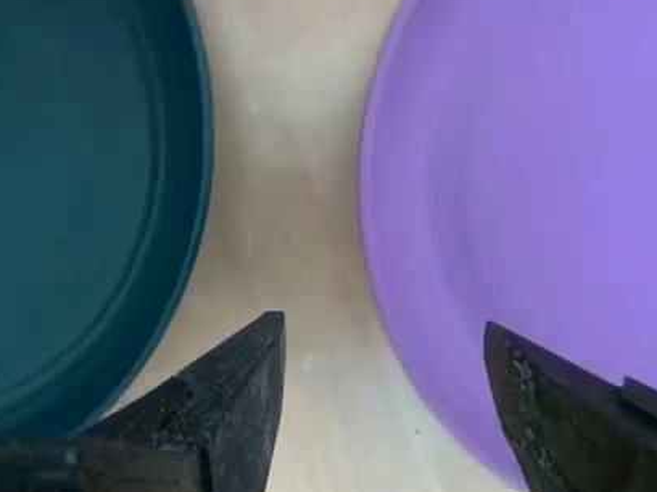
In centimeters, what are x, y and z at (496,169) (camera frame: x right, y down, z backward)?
(4.6, -2.1, -14.4)

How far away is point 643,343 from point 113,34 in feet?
0.56

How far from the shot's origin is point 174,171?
0.14 m

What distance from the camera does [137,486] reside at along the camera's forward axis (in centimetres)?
4.5

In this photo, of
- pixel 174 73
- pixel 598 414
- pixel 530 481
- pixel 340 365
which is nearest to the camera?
pixel 598 414

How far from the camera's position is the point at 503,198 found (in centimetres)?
14.5

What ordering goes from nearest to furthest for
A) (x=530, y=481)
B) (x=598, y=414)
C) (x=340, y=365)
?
(x=598, y=414)
(x=530, y=481)
(x=340, y=365)

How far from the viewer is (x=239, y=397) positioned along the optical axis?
0.07 m

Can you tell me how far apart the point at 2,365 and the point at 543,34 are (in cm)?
17.3

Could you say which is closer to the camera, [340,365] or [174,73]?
[174,73]

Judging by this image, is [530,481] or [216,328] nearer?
[530,481]

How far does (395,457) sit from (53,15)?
0.505 ft

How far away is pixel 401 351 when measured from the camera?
0.448ft

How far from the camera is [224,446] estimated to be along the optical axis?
0.221 feet

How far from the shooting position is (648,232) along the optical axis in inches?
5.82

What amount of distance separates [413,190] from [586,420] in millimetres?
81

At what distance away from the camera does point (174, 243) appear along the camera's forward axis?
0.446 ft

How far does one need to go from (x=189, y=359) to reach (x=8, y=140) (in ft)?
0.25

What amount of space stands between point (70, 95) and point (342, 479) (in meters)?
0.13

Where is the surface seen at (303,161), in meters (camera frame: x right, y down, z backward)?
(-0.007, -0.024, -0.146)

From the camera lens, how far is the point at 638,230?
14.8 centimetres

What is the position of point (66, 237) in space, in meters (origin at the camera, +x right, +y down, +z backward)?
(-0.071, -0.002, -0.140)
